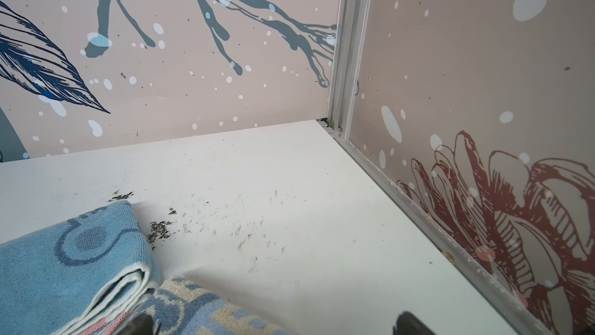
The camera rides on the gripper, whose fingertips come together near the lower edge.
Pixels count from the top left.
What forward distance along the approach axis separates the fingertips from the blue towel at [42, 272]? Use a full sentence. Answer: Moving straight along its axis, the tool tip reaches the level of the blue towel at [42, 272] after 8.8 cm.
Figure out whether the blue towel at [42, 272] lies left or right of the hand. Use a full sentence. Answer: With the gripper as reference, the blue towel at [42, 272] sits to the left.
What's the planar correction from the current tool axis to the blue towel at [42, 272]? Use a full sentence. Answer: The in-plane displacement from the gripper axis to the blue towel at [42, 272] amounts to 19.6 cm left and 6.4 cm down.
